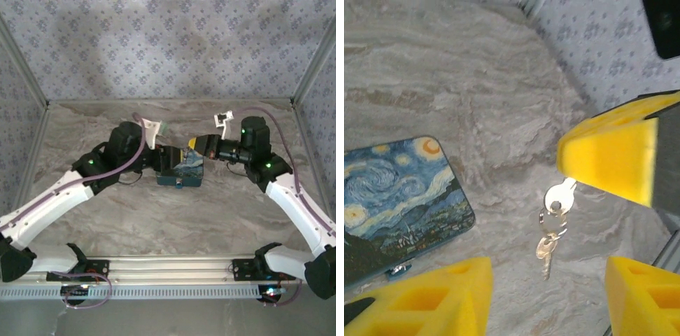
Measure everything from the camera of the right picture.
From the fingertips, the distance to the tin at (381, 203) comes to 25 cm.
